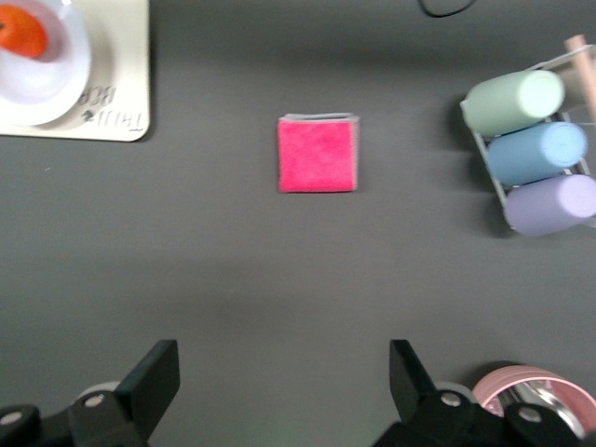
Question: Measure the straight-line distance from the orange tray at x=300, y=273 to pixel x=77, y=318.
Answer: Orange tray not found.

Question: I want to know how far the plate is from the camera.
Answer: 23.2 in.

